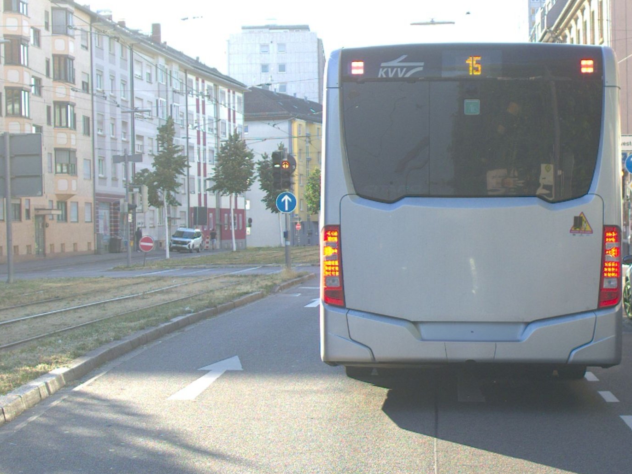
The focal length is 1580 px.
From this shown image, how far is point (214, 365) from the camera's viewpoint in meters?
18.1

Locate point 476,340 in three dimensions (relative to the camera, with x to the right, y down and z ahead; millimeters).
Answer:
(1312, 840, 12890)

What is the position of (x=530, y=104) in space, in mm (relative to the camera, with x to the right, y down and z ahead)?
(1743, -1071, 12836)

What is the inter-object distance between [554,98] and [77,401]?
16.6ft

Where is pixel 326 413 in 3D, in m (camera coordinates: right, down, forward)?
(0.09, 1.48, 13.34)

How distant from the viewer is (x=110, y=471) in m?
10.2

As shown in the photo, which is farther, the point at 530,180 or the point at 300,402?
the point at 300,402

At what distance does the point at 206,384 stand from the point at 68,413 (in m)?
2.51

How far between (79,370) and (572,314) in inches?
220

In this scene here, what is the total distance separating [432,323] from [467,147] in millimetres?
1467

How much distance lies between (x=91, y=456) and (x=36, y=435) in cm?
126

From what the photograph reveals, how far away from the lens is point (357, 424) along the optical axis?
12.6 metres

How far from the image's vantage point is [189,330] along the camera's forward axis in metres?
23.6

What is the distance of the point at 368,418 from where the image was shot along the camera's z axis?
13.0 metres

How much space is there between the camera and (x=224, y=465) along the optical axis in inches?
410

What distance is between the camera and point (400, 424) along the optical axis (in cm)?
1252

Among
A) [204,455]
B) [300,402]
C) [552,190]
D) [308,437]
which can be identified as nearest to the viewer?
[204,455]

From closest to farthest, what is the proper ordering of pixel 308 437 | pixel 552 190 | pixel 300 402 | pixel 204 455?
pixel 204 455 < pixel 308 437 < pixel 552 190 < pixel 300 402

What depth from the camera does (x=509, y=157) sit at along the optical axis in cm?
1284

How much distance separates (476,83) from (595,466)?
3.74 metres

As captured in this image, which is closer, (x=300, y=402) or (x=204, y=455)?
(x=204, y=455)

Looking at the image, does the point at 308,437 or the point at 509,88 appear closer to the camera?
the point at 308,437

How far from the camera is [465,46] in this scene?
513 inches
